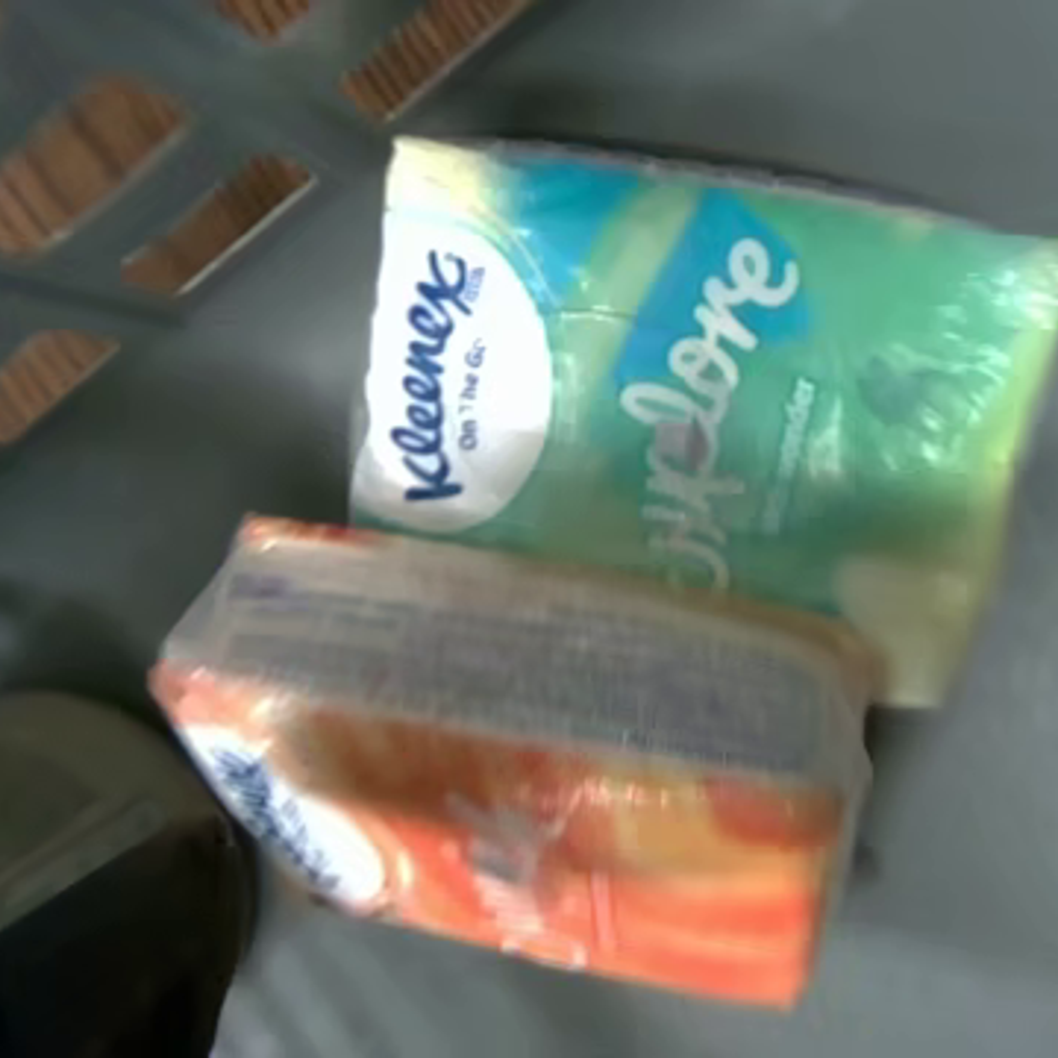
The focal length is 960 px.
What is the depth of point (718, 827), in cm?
9.3
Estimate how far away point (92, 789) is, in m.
0.14
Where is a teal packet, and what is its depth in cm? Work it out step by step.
Location: (712, 362)
Opposite edges: (372, 331), (1013, 482)
Apparent span = √((1013 - 372)² + (482 - 331)²) = 659 px
True span ≈ 7.4 cm
Distance = focal length × true span / apparent span = 960 × 7.4 / 659 = 10.8 cm
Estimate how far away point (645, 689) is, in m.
0.10
